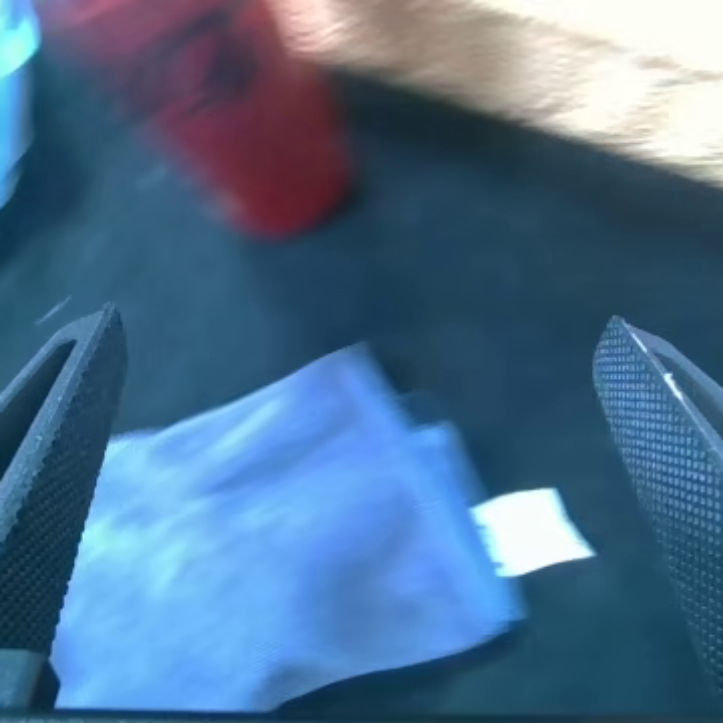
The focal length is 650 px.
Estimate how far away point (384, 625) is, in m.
0.21
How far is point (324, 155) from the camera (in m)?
0.23
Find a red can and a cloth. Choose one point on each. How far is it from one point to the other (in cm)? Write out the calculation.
Red can: at (223, 121), depth ≈ 18.0 cm
Cloth: at (276, 533), depth ≈ 22.6 cm
Offset across the image ≈ 12.6 cm
Depth offset = 22.6 − 18.0 = 4.6 cm
Straight-line distance = √(offset across the image² + depth offset²) = √(12.6² + 4.6²) = 13.4 cm
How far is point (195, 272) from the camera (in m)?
0.27
